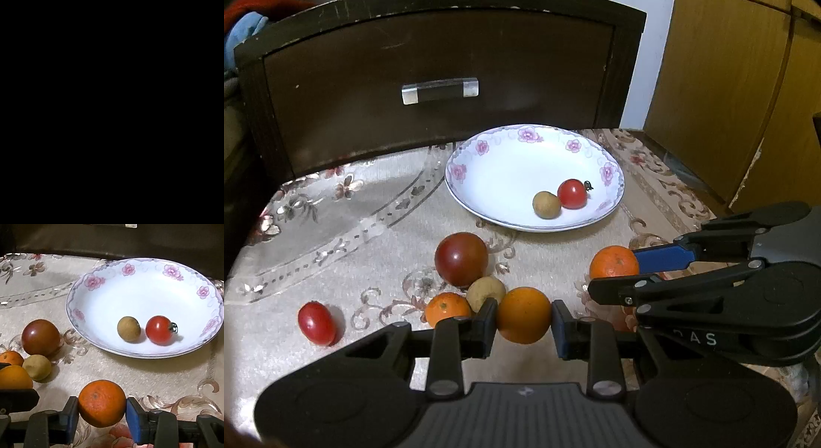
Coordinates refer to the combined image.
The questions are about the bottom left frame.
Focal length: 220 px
Query: what is distance of the mandarin at (102,402) to the camera
Result: About 0.132 m.
Query: Can you tell me which is farther away, the tan longan at (128,328) or the orange at (11,378)?
Result: The tan longan.
Query: 0.01 m: is the tan longan at (128,328) wider than that? (yes/no)
Result: Yes.
Query: hey which is further back, the white floral plate at (101,292) or the dark red tomato at (41,336)
Result: The white floral plate.
Query: How far is the white floral plate at (101,292) to the dark red tomato at (41,336)?
Result: About 0.113 m.
Query: How far would I have to move to get from the orange at (11,378) to the mandarin at (102,402) in a straight line?
Result: About 0.074 m.
